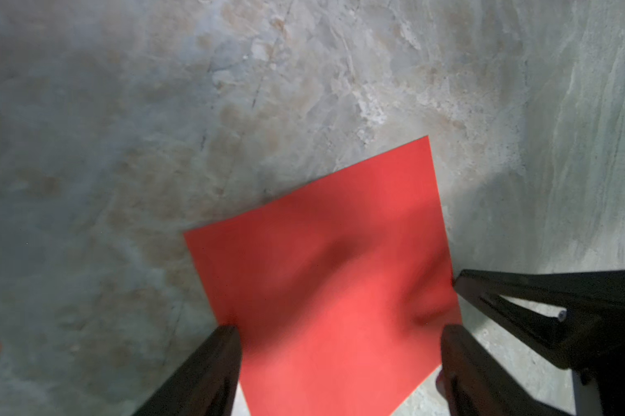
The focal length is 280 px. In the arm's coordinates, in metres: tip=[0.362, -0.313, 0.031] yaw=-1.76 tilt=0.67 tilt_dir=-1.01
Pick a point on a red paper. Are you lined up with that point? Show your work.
Red paper: at (326, 272)
Where the gripper would land, going straight down: (312, 311)
Error right in the image ≈ 0.006 m
Error up in the image ≈ 0.014 m
Image right, in the arm's axes = (cos(yaw), sin(yaw)) = (cos(-1.76), sin(-1.76)) = (-0.188, -0.982)
Image up, in the arm's axes = (-sin(yaw), cos(yaw)) = (0.982, -0.188)
Move = error right × image right + error up × image up = 0.006 × (-0.188, -0.982) + 0.014 × (0.982, -0.188) = (0.013, -0.009) m
Goal = tip + move = (0.362, -0.313) + (0.013, -0.009) = (0.375, -0.322) m
Distance to move = √(0.013² + (-0.009)²) = 0.016 m
Lined up (within 0.02 m)? 0.016 < 0.02, so yes
